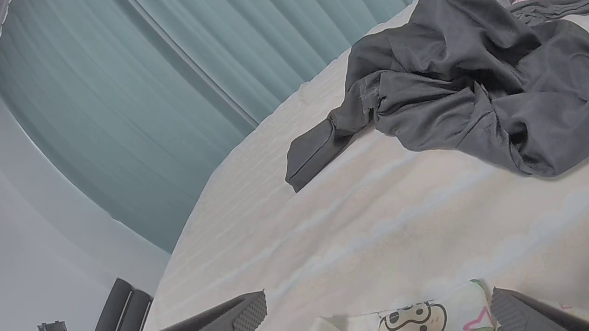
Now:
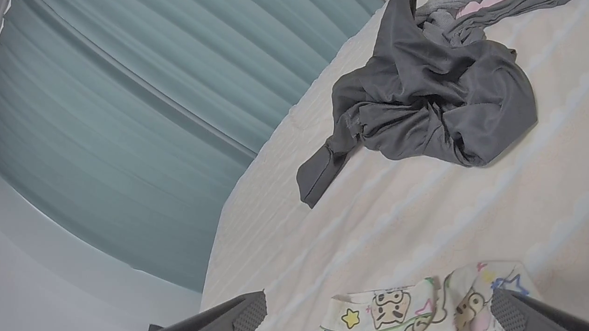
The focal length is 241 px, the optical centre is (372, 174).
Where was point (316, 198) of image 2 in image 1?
[304, 181]
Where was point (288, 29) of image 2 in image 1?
[318, 3]
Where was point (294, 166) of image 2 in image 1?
[289, 140]
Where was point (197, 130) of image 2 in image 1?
[203, 89]
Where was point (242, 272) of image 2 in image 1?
[208, 248]
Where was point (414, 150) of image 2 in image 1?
[444, 141]
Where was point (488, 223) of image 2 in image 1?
[549, 264]
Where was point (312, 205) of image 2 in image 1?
[297, 188]
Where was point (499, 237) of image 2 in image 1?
[564, 289]
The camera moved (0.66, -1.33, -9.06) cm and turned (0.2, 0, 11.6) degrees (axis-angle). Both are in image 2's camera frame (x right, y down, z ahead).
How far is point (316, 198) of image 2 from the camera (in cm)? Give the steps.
Match in image 1: (304, 181)
Lens distortion: small
Without the rotation = (304, 181) rotated by (-0.2, 0, -11.6) degrees = (307, 195)
Shift in x = 307 - 316 = -9 px, too small to triangulate
Depth ≈ 46.3 cm
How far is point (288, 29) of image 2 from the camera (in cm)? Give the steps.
Match in image 1: (318, 3)
Lens distortion: too large to triangulate
Depth ≈ 125.1 cm
